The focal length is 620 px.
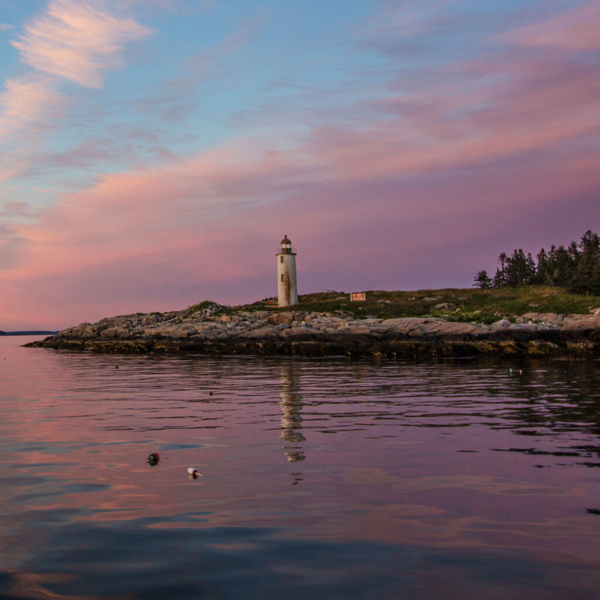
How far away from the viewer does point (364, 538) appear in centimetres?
798

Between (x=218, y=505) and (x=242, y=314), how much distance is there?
67.0 metres

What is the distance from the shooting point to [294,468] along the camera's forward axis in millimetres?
11828

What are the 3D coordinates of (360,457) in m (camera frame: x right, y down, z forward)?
(1.24, 3.23, 12.78)

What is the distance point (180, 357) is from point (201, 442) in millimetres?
39204

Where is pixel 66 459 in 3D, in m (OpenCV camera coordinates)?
(-4.94, 3.36, 13.17)

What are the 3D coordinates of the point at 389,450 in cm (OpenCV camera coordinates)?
(194, 325, 1342)

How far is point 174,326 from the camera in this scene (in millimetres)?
73938

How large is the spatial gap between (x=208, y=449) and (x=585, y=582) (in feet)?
29.5

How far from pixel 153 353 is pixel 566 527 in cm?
5463

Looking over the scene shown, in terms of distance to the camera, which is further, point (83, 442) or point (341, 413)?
point (341, 413)

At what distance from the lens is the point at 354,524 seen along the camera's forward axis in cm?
849

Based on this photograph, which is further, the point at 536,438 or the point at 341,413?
the point at 341,413

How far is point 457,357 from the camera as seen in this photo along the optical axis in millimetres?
46906

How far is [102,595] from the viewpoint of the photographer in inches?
252

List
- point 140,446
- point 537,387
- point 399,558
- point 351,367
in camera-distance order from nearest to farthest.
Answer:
point 399,558
point 140,446
point 537,387
point 351,367

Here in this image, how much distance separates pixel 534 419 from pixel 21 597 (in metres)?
14.8

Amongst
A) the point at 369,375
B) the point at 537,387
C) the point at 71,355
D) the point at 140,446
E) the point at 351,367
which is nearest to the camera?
the point at 140,446

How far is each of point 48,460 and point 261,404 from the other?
9.82 meters

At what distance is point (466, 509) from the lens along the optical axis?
9172 mm

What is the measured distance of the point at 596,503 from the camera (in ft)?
30.8

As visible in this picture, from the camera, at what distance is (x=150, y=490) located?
1052 centimetres

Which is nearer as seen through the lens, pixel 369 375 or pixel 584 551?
pixel 584 551
